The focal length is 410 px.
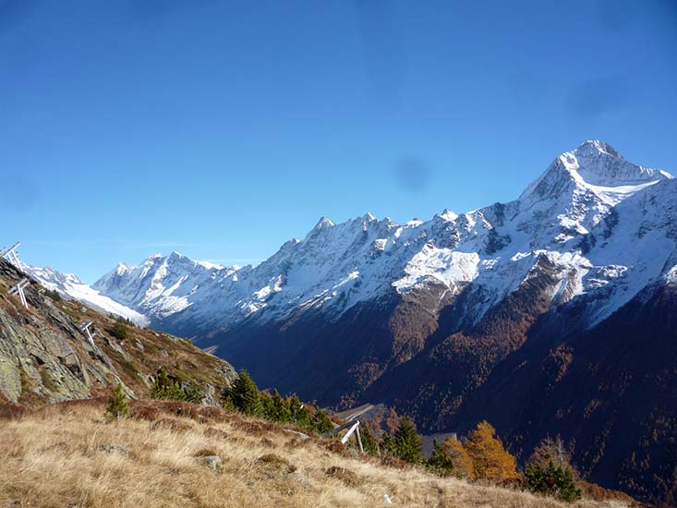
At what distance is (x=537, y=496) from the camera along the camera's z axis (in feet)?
54.0

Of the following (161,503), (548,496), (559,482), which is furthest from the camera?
(559,482)

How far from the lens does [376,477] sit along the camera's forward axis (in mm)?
14164

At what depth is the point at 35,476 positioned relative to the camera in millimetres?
8188

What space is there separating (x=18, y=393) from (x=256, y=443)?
14774 mm

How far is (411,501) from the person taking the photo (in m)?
12.3

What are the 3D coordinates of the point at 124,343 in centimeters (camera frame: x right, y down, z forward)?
(-3472, 1444, 6706)

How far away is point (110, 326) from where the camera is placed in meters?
73.5

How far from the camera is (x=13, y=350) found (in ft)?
83.5

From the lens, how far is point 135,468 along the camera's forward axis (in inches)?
360

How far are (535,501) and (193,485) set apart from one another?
1241 cm

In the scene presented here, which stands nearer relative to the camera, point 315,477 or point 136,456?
point 136,456

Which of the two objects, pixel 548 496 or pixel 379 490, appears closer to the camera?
pixel 379 490

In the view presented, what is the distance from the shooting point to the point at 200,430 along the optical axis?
15.7 m

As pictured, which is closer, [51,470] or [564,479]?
[51,470]

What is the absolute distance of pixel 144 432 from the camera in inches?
530

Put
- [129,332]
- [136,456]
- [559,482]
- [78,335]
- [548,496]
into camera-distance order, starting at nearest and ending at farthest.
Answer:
[136,456]
[548,496]
[559,482]
[78,335]
[129,332]

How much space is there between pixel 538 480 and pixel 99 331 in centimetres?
6101

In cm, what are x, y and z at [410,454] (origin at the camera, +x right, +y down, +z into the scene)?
(812, 2263, 4662)

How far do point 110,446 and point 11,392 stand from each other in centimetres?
1464

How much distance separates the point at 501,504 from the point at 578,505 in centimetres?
554

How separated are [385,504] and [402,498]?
180cm

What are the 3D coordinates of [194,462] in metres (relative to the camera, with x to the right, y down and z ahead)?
(-3.73, 5.39, 10.70)
